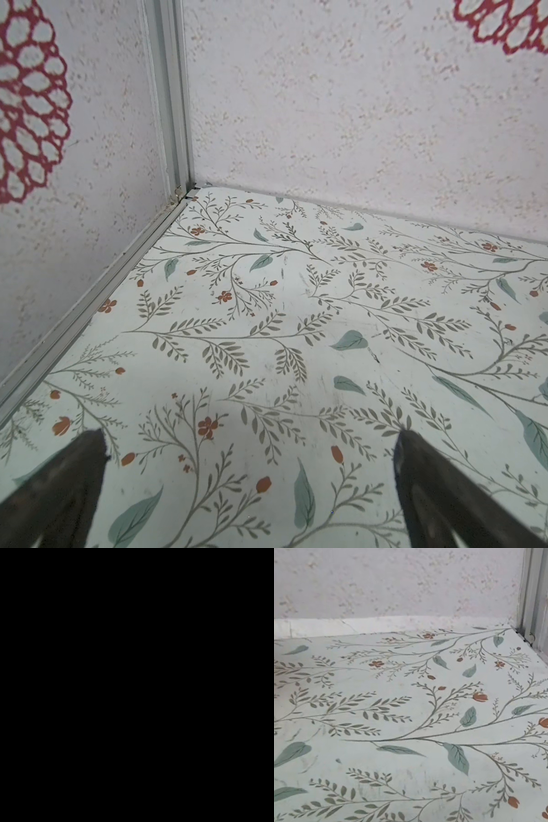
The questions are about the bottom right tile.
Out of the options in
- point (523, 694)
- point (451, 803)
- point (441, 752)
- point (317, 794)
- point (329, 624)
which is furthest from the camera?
point (329, 624)

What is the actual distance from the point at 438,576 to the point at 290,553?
17.9 cm

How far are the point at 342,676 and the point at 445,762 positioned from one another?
0.16 m

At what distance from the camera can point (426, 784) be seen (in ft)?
0.83

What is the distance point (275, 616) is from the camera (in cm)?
50.0

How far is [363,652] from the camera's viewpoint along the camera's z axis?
0.43 metres

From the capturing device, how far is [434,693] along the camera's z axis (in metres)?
0.35

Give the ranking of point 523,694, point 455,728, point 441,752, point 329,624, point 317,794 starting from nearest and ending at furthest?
1. point 317,794
2. point 441,752
3. point 455,728
4. point 523,694
5. point 329,624

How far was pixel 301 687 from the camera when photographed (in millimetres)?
369

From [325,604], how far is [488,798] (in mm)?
357

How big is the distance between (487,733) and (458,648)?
162mm

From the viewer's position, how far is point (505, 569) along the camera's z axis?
50.4 cm

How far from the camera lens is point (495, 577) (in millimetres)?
509

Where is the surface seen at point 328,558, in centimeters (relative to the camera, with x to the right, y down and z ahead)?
(-9.2, -14.4, 47.3)

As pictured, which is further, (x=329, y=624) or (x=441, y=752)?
(x=329, y=624)

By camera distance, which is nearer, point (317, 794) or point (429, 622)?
point (317, 794)

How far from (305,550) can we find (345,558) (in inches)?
1.72

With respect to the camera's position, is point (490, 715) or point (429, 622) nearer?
point (490, 715)

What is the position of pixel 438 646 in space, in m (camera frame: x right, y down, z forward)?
(0.038, -0.045, 0.436)

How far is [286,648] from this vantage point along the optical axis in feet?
1.43

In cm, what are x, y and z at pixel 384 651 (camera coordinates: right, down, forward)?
(-2.7, -3.6, 42.8)

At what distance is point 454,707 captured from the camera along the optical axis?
329 millimetres

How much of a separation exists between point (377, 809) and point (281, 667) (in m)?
0.22
